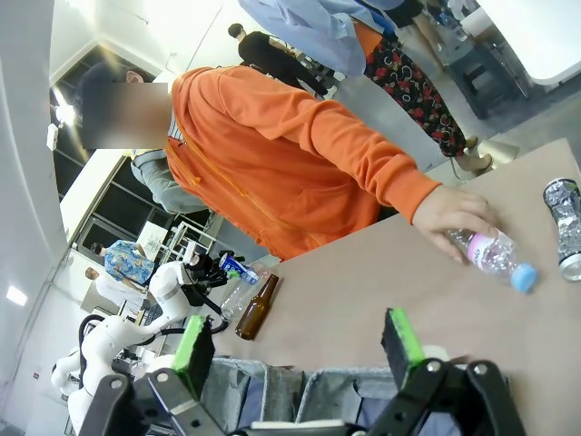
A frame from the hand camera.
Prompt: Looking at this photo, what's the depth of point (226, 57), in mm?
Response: 3956mm

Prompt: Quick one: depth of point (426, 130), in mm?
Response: 1385mm

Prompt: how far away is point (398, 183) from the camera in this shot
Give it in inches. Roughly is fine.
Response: 19in

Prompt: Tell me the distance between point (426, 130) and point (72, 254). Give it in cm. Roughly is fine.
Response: 624cm

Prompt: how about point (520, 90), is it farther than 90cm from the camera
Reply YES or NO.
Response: YES

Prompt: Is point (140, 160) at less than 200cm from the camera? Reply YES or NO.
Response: YES

